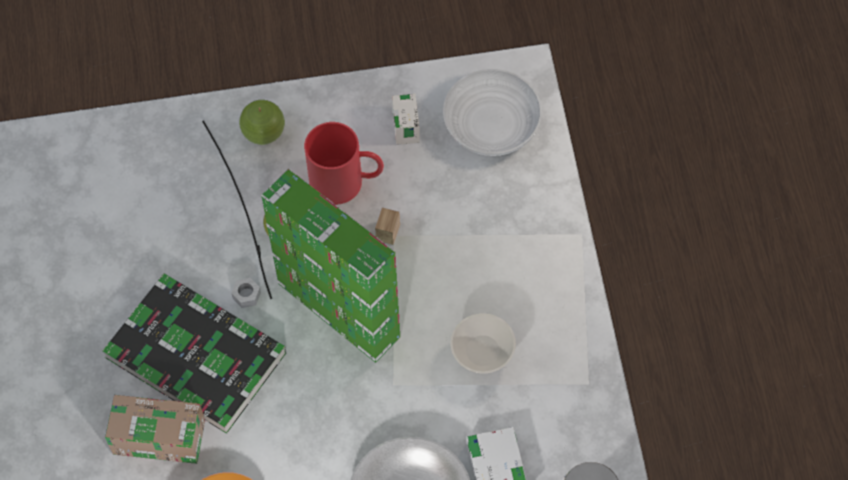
The bowl @ x=492, y=112 is how far from the camera? I need it in metres. 3.01
The mug @ x=337, y=162 is how far from the camera? I need it in metres. 2.97
The book @ x=195, y=352 is how far from the camera? I need it in metres. 2.79
The box @ x=155, y=429 is how far from the camera? I need it in metres. 2.69
Pixel x=334, y=66 is how far from the camera? I need it in metres. 3.85
